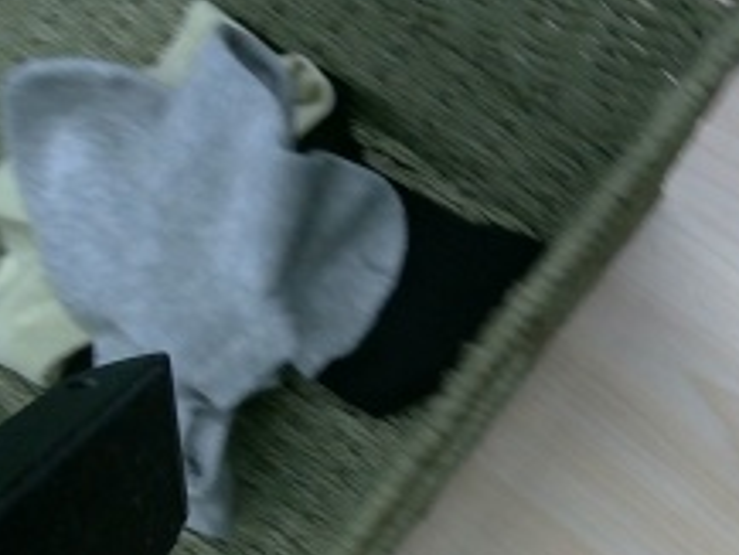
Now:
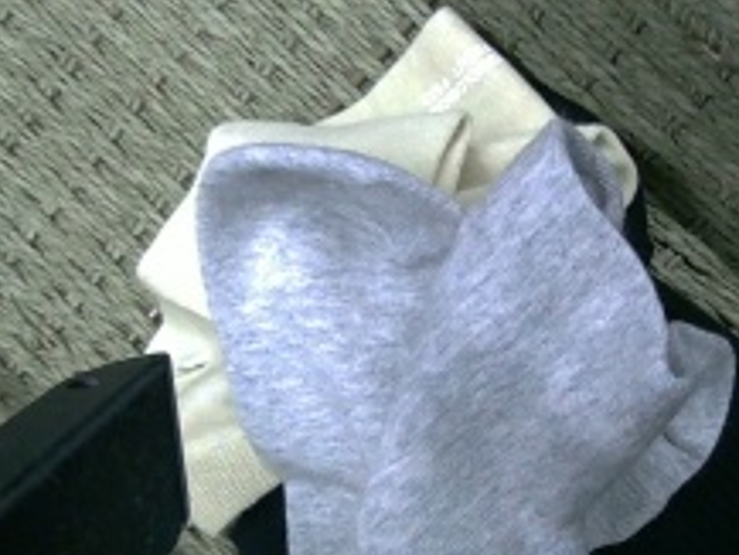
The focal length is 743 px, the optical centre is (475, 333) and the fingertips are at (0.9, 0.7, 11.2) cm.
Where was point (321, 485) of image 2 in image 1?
[118, 331]
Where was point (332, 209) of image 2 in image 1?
[103, 117]
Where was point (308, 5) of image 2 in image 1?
[112, 13]
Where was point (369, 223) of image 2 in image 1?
[128, 120]
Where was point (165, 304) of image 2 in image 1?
[1, 227]
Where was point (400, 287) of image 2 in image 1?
[156, 166]
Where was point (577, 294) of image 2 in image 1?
[237, 125]
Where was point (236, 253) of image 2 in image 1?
[37, 153]
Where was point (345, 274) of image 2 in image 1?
[115, 159]
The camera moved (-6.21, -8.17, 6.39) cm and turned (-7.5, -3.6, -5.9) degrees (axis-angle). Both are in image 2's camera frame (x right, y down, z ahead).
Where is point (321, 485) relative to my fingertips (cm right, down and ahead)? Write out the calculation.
Same point in image 1: (118, 331)
Lens distortion: small
With the camera's turn undone = (118, 331) rotated by (7.5, 3.6, 5.9) degrees = (177, 201)
Disparity in y = 201 - 485 = -284 px
Pixels from centre = 201 - 333 = -132 px
Depth = (focal length * move down - pixels from centre * move ahead) / disparity = (743 * (-8.17) - (-132) * 6.39) / (-284) = (-6070.31 - (-843.48)) / (-284) = -5226.83 / (-284) = 18.4 cm
Right of the camera = (x - centre x) * depth / focal length = (321 - 475) * 18.4 / 743 = -3.8 cm
Down from the camera = (y - centre y) * depth / focal length = (485 - 333) * 18.4 / 743 = 3.8 cm
From the fingertips = (right, down, depth) - fingertips = (-3.8, 3.8, 18.4) - (0.9, 0.7, 11.2) = (-4.7, 3.1, 7.2) cm
Is that point where the fingertips would close? no
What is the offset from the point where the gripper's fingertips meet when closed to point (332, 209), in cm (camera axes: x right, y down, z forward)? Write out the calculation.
Same point in image 1: (103, 117)
Lens distortion: small
With the camera's turn undone = (103, 117) rotated by (7.5, 3.6, 5.9) degrees = (172, -22)
Disparity in y = -22 - 209 = -231 px
Pixels from centre = -22 - 333 = -355 px
Depth = (focal length * move down - pixels from centre * move ahead) / disparity = (743 * (-8.17) - (-355) * 6.39) / (-231) = (-6070.31 - (-2268.45)) / (-231) = -3801.86 / (-231) = 16.5 cm
Right of the camera = (x - centre x) * depth / focal length = (332 - 475) * 16.5 / 743 = -3.2 cm
Down from the camera = (y - centre y) * depth / focal length = (209 - 333) * 16.5 / 743 = -2.8 cm
From the fingertips = (right, down, depth) - fingertips = (-3.2, -2.8, 16.5) - (0.9, 0.7, 11.2) = (-4.1, -3.5, 5.3) cm
Is that point where the fingertips would close? no
